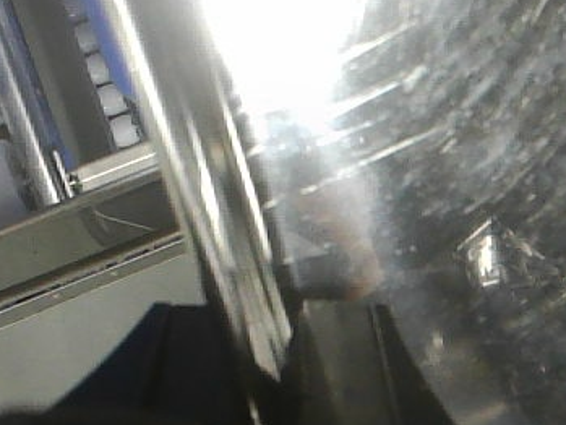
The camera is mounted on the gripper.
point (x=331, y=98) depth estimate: 0.13m
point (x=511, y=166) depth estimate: 0.14m
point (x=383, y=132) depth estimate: 0.14m
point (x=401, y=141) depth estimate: 0.14m
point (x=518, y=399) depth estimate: 0.17m
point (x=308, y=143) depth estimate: 0.13m
